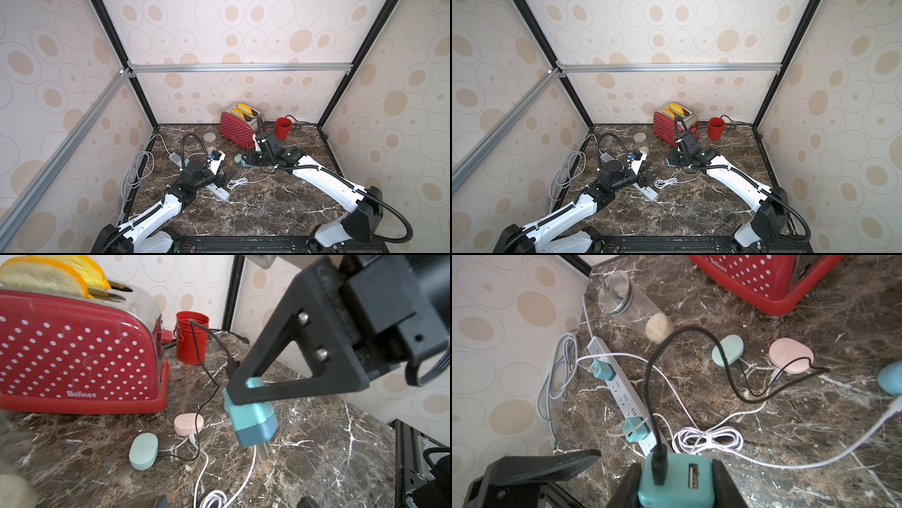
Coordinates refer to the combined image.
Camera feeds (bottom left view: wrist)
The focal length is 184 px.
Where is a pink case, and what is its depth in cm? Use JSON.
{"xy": [189, 423], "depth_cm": 36.8}
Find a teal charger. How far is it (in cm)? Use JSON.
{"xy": [250, 420], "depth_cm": 13.2}
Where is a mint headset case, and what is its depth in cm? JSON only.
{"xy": [143, 451], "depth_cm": 30.5}
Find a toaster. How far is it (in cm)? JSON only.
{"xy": [65, 352], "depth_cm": 27.7}
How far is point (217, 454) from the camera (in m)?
0.36
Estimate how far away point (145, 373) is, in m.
0.33
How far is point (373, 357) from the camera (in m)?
0.10
